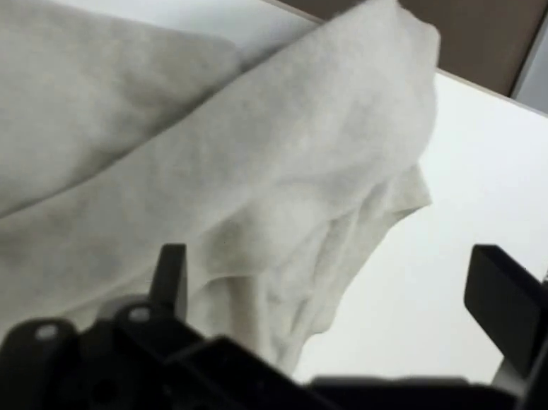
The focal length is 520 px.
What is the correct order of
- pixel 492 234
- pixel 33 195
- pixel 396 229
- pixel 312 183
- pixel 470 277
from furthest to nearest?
pixel 492 234 > pixel 396 229 > pixel 312 183 > pixel 33 195 > pixel 470 277

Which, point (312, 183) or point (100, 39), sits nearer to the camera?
point (100, 39)

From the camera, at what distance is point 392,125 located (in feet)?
1.01

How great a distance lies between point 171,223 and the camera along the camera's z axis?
245mm

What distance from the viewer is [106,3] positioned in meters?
0.22

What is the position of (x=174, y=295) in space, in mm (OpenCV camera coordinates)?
(-24, 22, 125)

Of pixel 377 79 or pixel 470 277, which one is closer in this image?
pixel 470 277

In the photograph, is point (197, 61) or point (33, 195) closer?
point (33, 195)

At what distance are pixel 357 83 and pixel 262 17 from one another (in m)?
0.06

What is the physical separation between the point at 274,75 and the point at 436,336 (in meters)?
0.34

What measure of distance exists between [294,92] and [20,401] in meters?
0.20

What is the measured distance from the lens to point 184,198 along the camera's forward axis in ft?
0.80

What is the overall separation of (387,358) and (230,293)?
229 mm

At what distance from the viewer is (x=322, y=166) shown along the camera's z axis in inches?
11.49

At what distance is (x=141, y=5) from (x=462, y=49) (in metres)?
1.68

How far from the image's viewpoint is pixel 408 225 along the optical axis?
1.350 feet

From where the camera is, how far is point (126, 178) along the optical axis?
233 millimetres

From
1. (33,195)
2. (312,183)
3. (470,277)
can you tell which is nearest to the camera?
(470,277)

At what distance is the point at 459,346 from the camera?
1.747 ft

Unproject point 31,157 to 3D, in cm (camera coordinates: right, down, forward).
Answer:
(-10.1, -2.0, 20.9)

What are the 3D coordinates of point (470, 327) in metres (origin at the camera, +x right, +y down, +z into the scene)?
(0.192, 0.120, 0.529)

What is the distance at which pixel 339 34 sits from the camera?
0.27 m

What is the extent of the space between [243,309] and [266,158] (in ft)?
0.31
